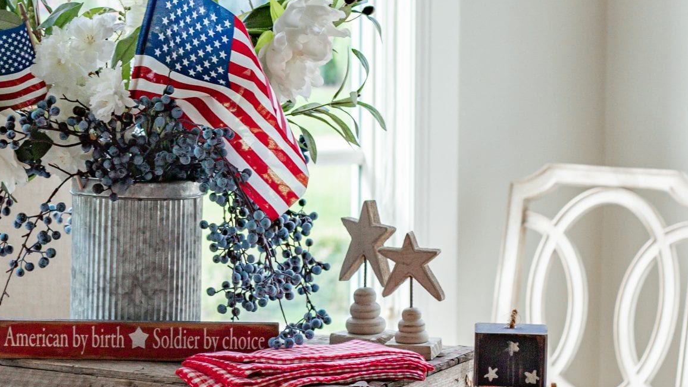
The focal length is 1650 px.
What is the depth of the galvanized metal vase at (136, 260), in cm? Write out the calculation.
Endpoints: (137, 183), (137, 321)
Physical size ≈ 12.8 cm
Apparent size = 321 - 183 = 138 px
Distance from the camera = focal length × physical size / apparent size = 1650 × 12.8 / 138 = 153.0 cm
